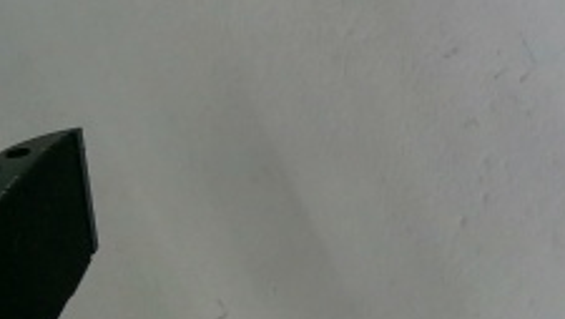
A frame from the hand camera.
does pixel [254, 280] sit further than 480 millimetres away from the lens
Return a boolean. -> False
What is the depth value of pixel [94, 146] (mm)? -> Roughly 190 millimetres.
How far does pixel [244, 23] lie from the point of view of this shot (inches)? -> About 7.5 inches from the camera.
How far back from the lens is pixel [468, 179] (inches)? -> Depth: 8.1 inches.
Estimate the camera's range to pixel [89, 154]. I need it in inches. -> Around 7.5 inches.
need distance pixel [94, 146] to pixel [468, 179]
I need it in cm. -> Looks like 13.6 centimetres.
